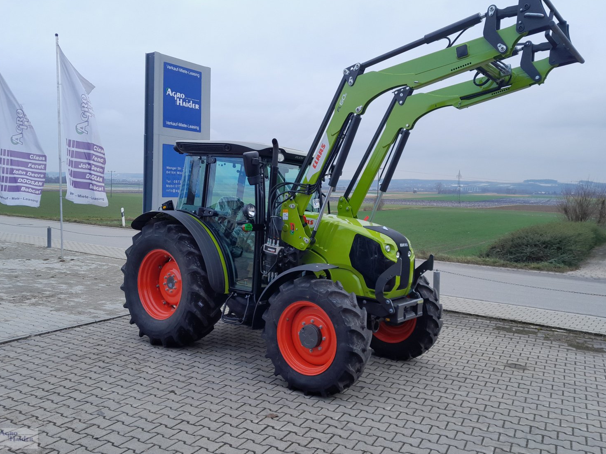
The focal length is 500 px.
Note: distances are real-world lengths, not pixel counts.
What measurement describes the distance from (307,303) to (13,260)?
10100 millimetres

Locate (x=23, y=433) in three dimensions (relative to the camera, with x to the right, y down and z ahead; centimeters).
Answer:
(-205, 151, 370)

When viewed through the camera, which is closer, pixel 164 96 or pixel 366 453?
pixel 366 453

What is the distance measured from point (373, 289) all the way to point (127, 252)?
3214 mm

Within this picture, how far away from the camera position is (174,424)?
393cm

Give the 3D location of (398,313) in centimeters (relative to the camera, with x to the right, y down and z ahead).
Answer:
(95, 87, 498)

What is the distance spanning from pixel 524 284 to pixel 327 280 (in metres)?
9.27

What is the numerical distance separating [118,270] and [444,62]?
29.7ft

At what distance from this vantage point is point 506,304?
369 inches

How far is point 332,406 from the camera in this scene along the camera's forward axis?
443cm

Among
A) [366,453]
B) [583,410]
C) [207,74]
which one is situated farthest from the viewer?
[207,74]

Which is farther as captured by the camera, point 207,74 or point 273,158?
point 207,74

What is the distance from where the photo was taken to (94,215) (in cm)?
3215

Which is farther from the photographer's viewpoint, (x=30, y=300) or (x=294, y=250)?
(x=30, y=300)

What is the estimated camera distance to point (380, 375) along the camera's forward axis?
5317 mm

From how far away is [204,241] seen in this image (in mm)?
5655

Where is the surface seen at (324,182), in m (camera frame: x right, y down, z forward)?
(0.23, -0.49, 5.49)

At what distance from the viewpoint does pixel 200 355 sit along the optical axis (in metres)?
5.72

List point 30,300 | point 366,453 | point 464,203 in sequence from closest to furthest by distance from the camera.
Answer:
point 366,453 < point 30,300 < point 464,203

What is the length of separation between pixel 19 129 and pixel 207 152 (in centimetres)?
956

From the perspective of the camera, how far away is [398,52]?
503cm

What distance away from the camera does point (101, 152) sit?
11679 millimetres

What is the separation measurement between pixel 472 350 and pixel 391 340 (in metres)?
1.26
